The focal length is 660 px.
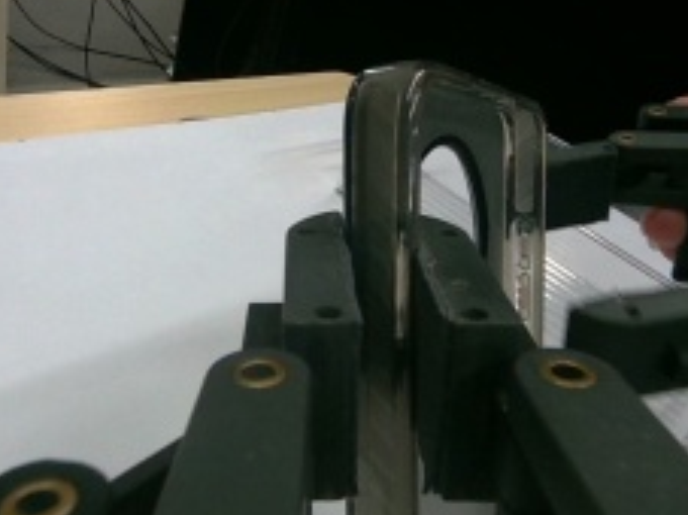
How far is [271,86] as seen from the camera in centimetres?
58.8

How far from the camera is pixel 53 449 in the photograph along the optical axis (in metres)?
0.23

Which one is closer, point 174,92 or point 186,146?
point 186,146

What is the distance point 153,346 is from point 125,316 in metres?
0.02

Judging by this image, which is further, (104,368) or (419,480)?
(104,368)

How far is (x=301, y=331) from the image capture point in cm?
7.9

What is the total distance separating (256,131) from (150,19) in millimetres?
1584

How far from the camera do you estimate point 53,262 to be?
307 mm

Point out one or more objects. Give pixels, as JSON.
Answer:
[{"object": "case", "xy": [444, 165]}]

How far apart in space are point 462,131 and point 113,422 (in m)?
0.19

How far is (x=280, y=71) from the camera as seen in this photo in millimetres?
1516

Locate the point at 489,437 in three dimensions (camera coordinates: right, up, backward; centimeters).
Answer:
(1.7, -2.2, -8.1)

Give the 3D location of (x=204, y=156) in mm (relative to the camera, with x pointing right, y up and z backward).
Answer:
(-92, 67, -427)

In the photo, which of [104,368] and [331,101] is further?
[331,101]

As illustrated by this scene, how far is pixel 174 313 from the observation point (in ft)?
1.00

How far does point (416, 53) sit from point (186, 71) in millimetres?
662

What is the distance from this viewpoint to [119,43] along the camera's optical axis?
194.0 centimetres

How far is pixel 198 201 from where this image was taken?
1.261 feet
